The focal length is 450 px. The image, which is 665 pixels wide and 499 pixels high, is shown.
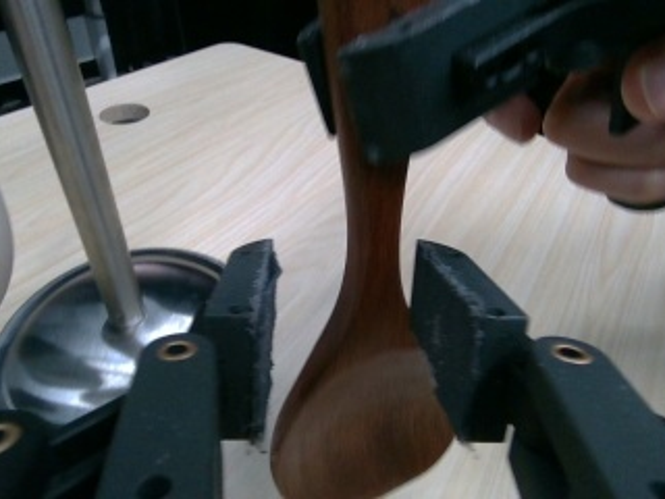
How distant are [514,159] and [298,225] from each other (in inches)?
9.44

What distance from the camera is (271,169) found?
1.300ft

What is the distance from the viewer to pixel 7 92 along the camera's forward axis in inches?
68.42

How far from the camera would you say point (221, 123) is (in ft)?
1.481

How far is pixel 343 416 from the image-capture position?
136 millimetres

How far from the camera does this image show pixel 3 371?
0.726ft

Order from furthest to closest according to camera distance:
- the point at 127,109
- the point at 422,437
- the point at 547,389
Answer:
1. the point at 127,109
2. the point at 422,437
3. the point at 547,389

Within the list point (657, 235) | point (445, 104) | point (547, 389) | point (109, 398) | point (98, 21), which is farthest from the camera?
point (98, 21)

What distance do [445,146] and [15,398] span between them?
1.319ft

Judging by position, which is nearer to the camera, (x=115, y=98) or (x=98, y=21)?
(x=115, y=98)

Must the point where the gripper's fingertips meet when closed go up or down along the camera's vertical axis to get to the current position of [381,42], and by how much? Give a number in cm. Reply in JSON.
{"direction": "up", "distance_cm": 4.5}

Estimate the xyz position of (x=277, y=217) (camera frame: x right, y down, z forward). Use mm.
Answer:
(-43, -25, 346)

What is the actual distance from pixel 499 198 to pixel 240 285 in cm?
35.2

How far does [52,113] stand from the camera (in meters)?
0.153

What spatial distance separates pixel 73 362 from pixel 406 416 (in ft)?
0.592

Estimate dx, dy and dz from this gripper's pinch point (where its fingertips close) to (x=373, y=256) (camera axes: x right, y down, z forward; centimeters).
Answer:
(0.6, -0.6, -1.9)

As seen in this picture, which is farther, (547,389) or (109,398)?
(109,398)

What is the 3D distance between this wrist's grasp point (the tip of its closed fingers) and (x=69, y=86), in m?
0.120

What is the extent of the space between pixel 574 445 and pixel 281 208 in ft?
1.029

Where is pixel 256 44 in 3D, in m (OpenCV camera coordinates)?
(-0.263, -0.706, 1.539)

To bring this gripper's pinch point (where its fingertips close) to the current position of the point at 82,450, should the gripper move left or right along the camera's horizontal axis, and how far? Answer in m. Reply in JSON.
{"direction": "left", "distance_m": 0.037}

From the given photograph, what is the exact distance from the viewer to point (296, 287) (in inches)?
11.52

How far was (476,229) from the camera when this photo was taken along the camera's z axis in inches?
14.08

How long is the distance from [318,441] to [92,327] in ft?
0.552

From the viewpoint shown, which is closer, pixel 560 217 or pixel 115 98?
pixel 560 217

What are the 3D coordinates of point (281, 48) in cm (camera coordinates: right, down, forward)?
(-18.2, -71.1, 158.9)

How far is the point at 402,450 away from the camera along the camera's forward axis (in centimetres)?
14.3
